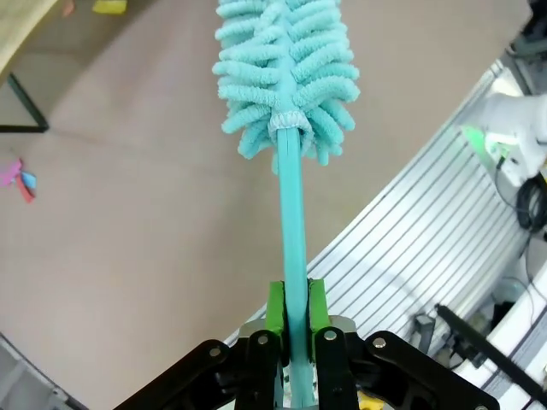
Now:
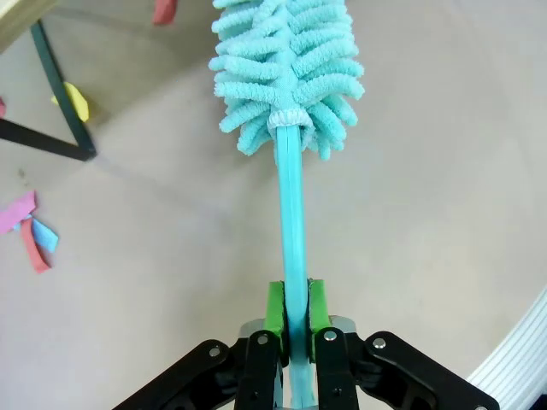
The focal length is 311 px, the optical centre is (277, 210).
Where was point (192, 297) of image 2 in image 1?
[107, 194]
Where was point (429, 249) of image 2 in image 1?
hidden
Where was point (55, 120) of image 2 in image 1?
[24, 114]
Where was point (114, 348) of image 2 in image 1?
[73, 236]
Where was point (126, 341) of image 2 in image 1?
[78, 229]
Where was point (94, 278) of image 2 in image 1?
[57, 196]
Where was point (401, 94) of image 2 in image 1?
[215, 43]
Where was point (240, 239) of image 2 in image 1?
[125, 155]
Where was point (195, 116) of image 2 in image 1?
[93, 93]
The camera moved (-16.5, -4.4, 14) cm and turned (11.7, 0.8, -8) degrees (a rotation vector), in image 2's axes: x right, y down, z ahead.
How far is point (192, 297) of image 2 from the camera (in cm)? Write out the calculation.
Same point in image 1: (107, 194)
Lens distortion: too large to triangulate
Depth by eye ≈ 22.2 cm
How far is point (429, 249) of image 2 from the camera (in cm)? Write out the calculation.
Same point in image 1: hidden, so can't triangulate
Depth by eye ≈ 24.7 cm
